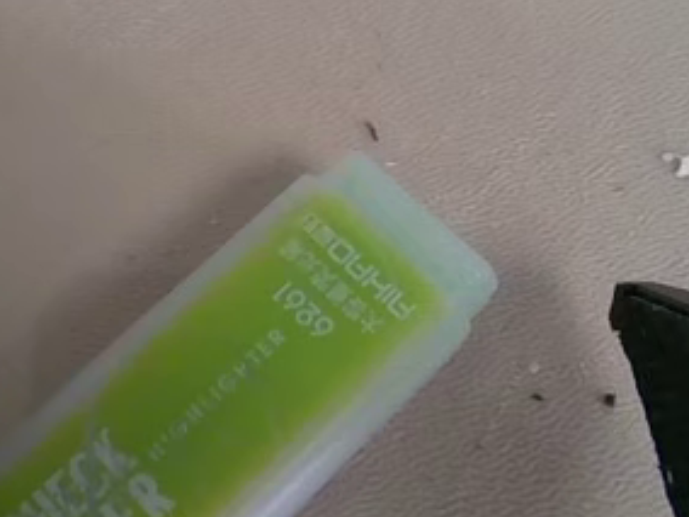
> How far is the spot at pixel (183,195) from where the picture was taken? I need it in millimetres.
114 millimetres
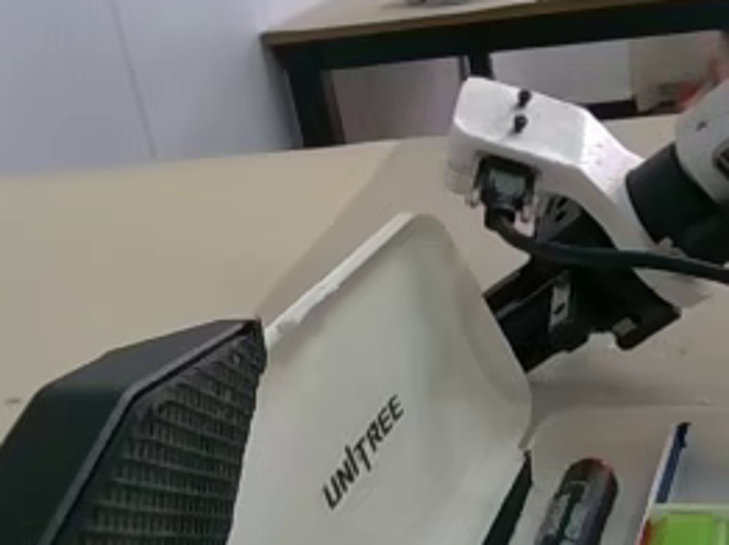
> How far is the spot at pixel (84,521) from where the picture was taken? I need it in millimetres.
69 millimetres
